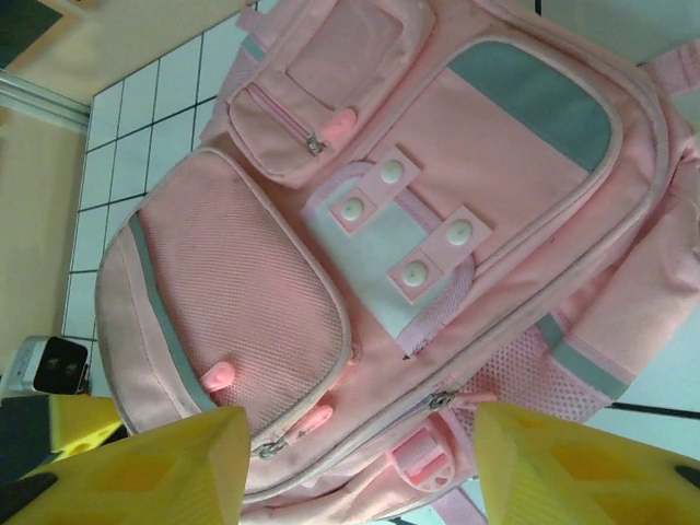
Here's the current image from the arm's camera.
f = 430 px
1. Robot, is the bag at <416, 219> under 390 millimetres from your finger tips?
Yep.
